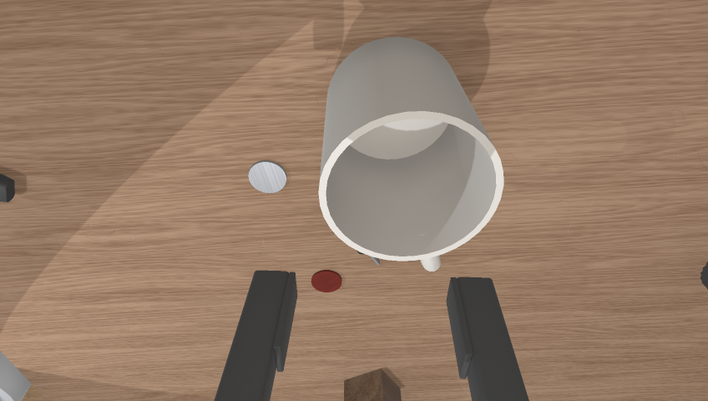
Q1. Which one is less deep in the scene, the spot at 322,350 or the spot at 645,114?
A1. spot at 645,114

Q2. What's the range from the camera to the coin at 267,176, in inches? Leave out the unit.
A2. 10.8

Q3. Farther one, the spot at 325,339 or the mug at 405,162?
A3. spot at 325,339

Q4. Which of these two is further from the camera: the spot at 416,165, the spot at 361,109?
A4. spot at 416,165

Q5. distance from camera to the spot at 418,165, in inches? Leave out the unit.
A5. 9.9

